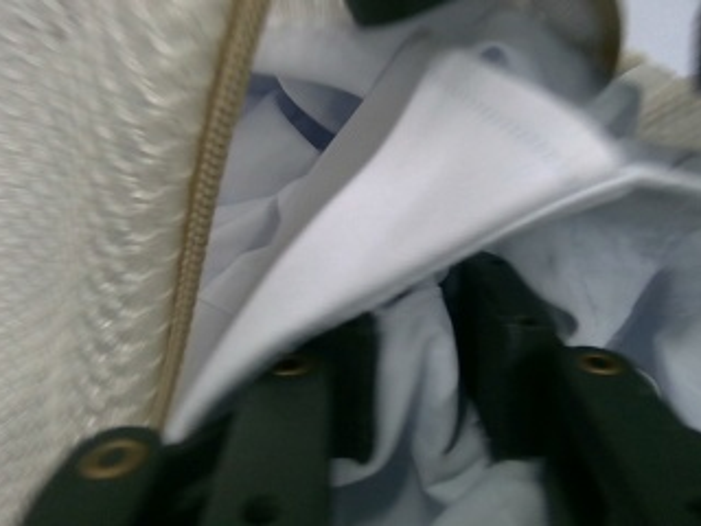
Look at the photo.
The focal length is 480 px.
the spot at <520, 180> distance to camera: 7.9 centimetres
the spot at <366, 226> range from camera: 7.8 centimetres
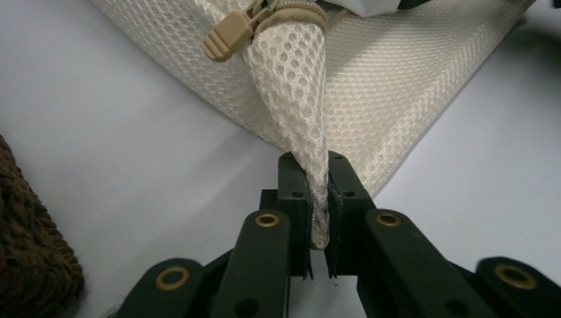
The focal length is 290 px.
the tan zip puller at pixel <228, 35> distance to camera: 7.6 centimetres
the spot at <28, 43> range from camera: 13.5 centimetres
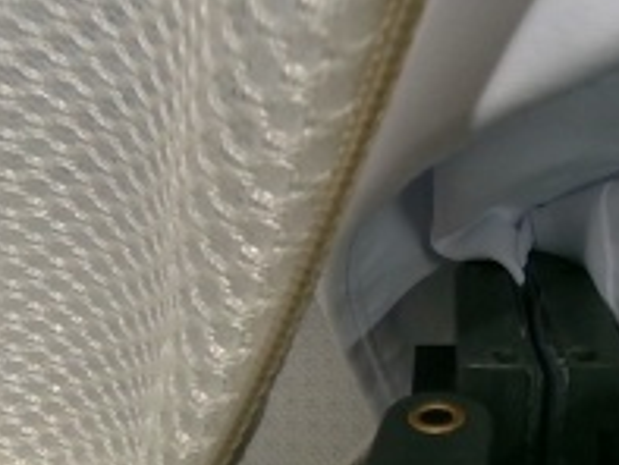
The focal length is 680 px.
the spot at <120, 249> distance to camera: 13.7 centimetres
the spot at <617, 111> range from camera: 8.7 centimetres
